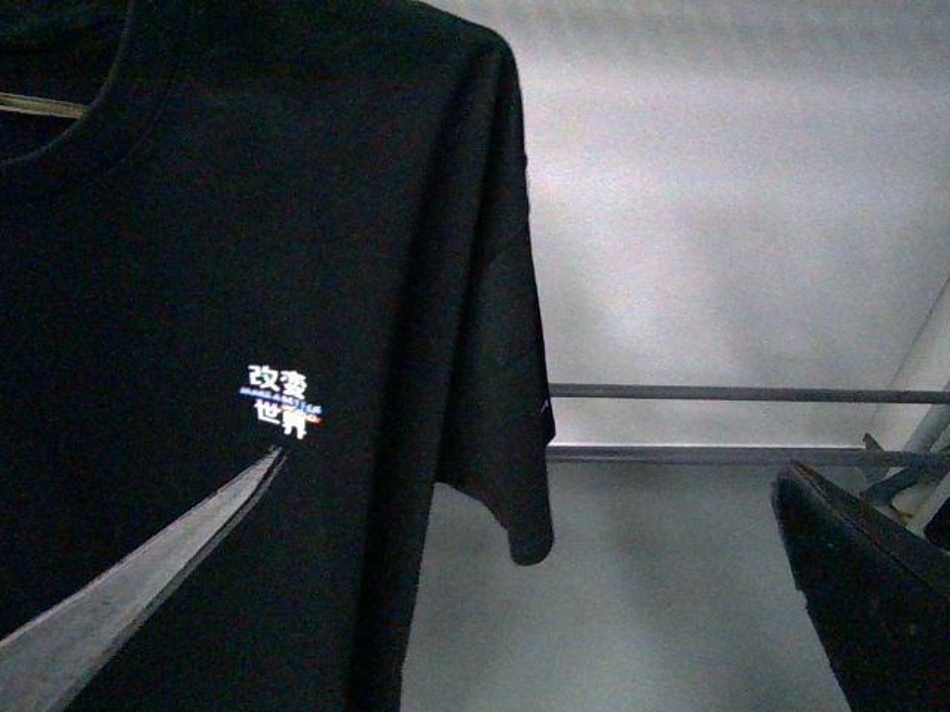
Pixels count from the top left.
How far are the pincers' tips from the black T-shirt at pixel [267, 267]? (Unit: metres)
Around 0.224 m, I'd say.
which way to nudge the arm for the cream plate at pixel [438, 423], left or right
There isn't a cream plate in this view.
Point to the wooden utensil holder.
This photo doesn't show any wooden utensil holder.
